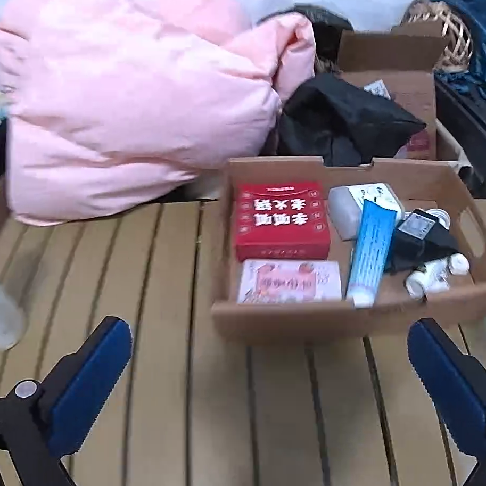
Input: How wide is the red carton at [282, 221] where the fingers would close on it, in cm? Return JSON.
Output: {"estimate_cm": 10.2}
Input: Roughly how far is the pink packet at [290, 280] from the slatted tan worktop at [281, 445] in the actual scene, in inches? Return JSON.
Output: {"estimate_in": 6.3}
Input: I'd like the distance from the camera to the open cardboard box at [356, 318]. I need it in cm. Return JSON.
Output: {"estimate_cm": 26.3}
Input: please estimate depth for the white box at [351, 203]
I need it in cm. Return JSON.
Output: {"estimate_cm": 36.4}
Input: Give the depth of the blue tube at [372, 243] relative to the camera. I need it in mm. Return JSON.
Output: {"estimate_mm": 325}
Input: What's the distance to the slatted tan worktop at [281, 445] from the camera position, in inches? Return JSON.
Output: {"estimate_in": 9.0}
